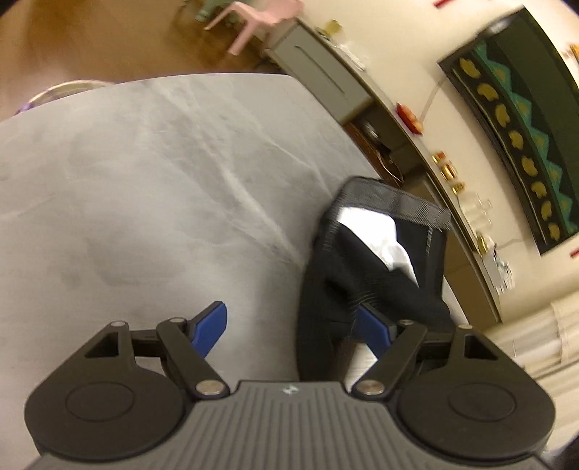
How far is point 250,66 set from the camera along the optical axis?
4.742 ft

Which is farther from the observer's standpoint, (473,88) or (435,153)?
(435,153)

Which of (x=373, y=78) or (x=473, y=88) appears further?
(x=373, y=78)

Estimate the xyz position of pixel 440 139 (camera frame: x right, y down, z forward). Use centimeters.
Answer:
(91.7, -67.0, 137.5)

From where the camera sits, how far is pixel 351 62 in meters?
1.264

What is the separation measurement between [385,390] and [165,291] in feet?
0.531

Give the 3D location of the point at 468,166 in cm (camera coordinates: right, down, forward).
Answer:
(110.3, -51.3, 136.2)

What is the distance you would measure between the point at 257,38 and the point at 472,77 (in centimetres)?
139.0

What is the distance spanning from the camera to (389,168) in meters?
1.408

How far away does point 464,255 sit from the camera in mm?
1308

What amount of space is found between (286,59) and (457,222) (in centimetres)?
131.1

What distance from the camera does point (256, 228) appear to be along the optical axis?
25.9cm

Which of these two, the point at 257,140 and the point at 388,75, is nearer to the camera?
the point at 257,140

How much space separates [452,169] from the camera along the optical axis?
139.9cm

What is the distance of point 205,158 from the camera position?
250 mm

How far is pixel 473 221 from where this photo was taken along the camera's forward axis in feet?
4.605

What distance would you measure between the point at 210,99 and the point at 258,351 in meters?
0.292

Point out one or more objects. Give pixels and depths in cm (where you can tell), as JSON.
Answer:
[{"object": "black garment", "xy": [366, 289]}, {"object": "grey table", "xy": [144, 173], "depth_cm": 19.8}]
